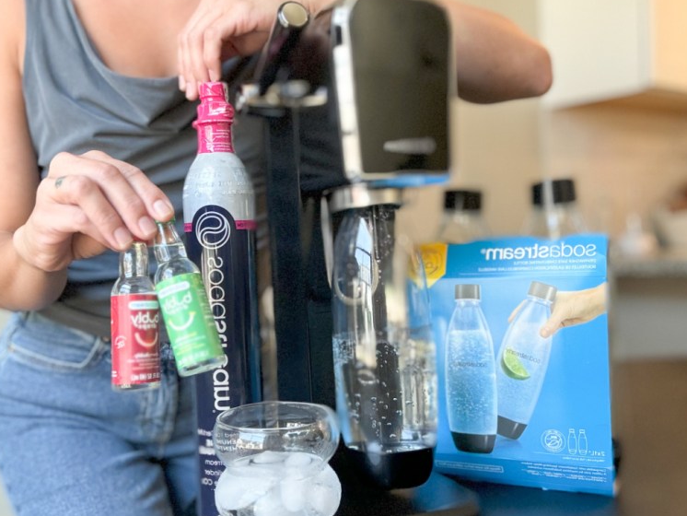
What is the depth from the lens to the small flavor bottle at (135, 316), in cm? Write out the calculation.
Edges: (136, 242), (135, 389)
Actual span parallel to the image plane ≈ 10.8 cm
Span in pixels = √((136 - 135)² + (389 - 242)²) = 147 px
Focal length ≈ 690 px
Distance = focal length · actual span / span in pixels = 690 · 10.8 / 147 = 50.7 cm
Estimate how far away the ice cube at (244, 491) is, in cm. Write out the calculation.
Edges: (216, 485), (273, 485)
Actual span parallel to the image plane ≈ 4.2 cm
Span in pixels = 273 - 216 = 57 px
Distance = focal length · actual span / span in pixels = 690 · 4.2 / 57 = 50.8 cm
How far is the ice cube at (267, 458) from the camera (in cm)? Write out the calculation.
Edges: (252, 457), (286, 457)
Actual span parallel to the image plane ≈ 2.5 cm
Span in pixels = 286 - 252 = 34 px
Distance = focal length · actual span / span in pixels = 690 · 2.5 / 34 = 50.7 cm
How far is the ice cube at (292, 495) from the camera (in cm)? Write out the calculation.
Edges: (293, 478), (293, 512)
Actual span parallel to the image plane ≈ 2.4 cm
Span in pixels = 512 - 478 = 34 px
Distance = focal length · actual span / span in pixels = 690 · 2.4 / 34 = 48.7 cm
